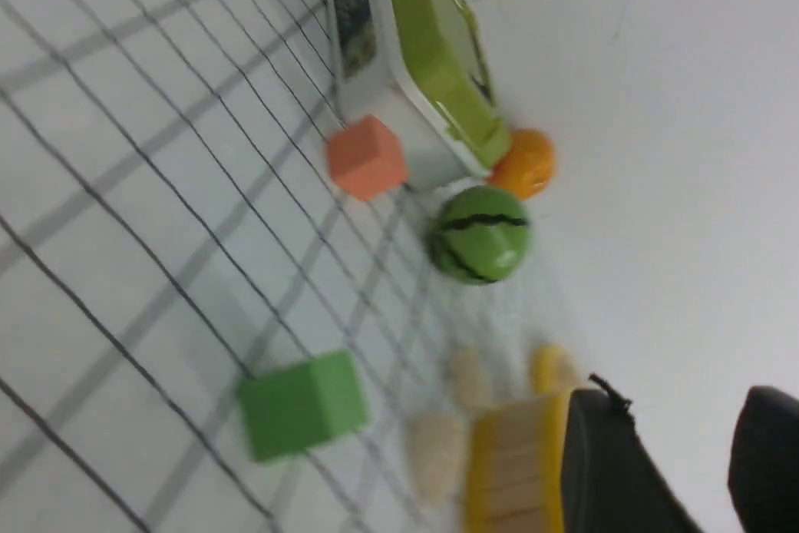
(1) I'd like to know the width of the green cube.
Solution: 32 millimeters.
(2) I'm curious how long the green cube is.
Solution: 49 millimeters.
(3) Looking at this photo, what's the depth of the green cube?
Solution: 270 millimeters.
